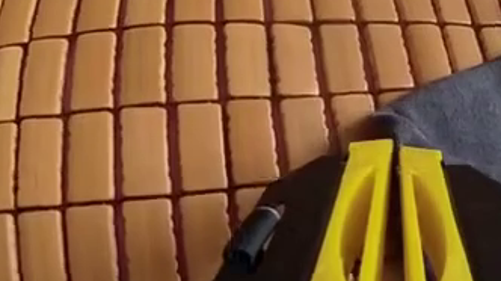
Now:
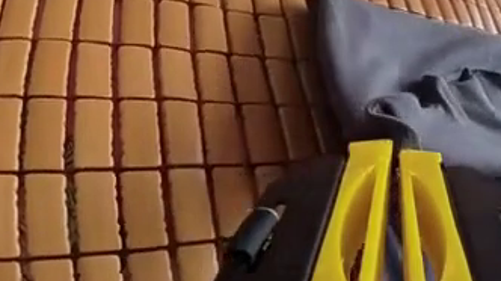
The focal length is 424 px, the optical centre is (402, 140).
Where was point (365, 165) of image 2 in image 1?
moved
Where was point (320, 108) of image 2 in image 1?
out of view
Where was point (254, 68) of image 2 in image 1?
out of view
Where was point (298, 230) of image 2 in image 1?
on the gripper
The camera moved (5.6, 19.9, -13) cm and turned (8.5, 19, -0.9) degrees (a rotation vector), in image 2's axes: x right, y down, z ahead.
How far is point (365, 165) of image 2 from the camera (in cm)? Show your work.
Match in image 1: it moved, so can't triangulate
Depth: about 11.2 cm
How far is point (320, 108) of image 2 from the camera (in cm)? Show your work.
Match in image 1: out of view, so can't triangulate
Depth: about 27.3 cm
